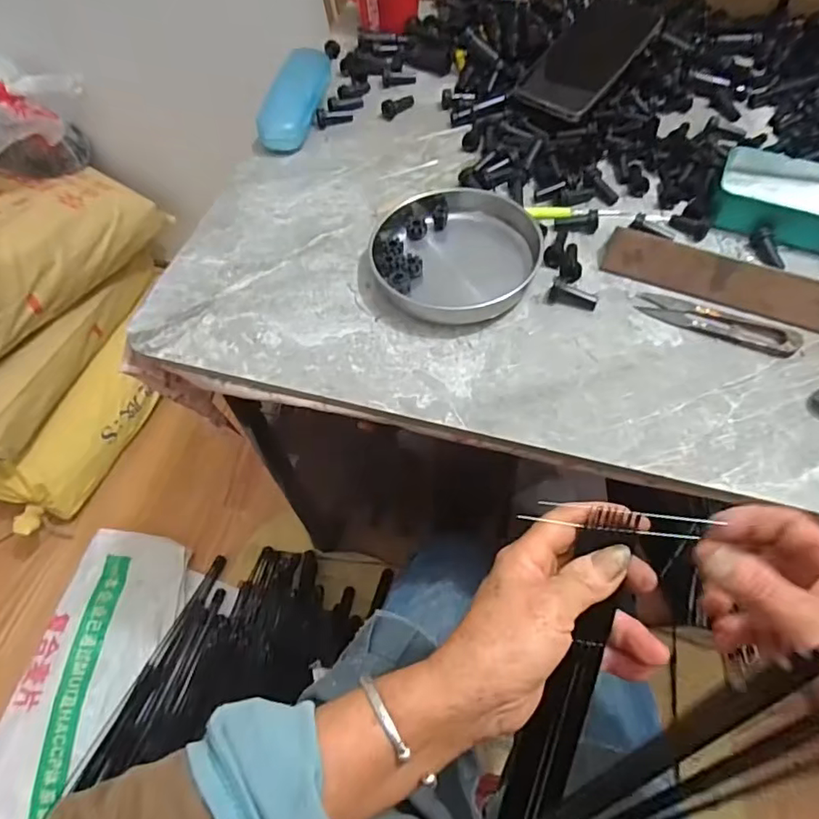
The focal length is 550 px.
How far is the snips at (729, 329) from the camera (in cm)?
43.0
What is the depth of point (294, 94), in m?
0.57
